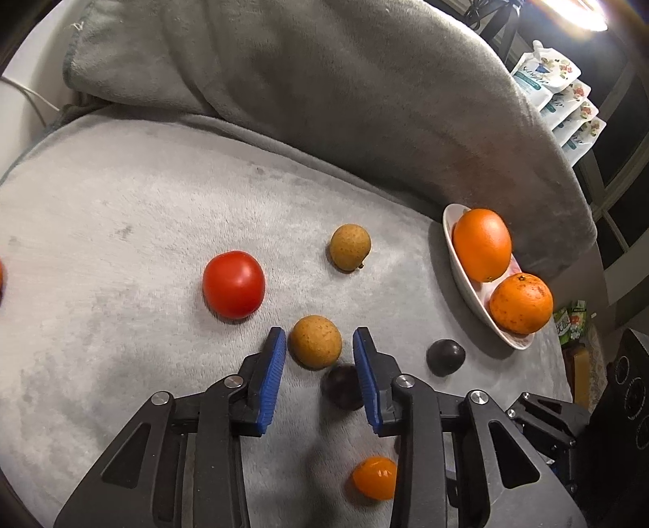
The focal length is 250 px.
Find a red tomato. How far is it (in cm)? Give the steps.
Position in the image: (233, 277)
Edges: (233, 251), (233, 319)
Size in pixels = 319 - 251 = 68 px
Real size ≈ 3.2 cm
Distance from the camera = focal length * real size / size in pixels = 250 * 3.2 / 68 = 11.8 cm
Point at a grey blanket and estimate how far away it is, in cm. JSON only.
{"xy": [388, 90], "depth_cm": 15.7}
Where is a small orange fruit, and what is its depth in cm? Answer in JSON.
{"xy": [481, 237], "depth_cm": 19.5}
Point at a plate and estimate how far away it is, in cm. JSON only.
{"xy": [471, 292], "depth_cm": 17.2}
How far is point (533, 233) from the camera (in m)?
0.284
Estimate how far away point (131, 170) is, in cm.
13.3
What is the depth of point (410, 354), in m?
0.154
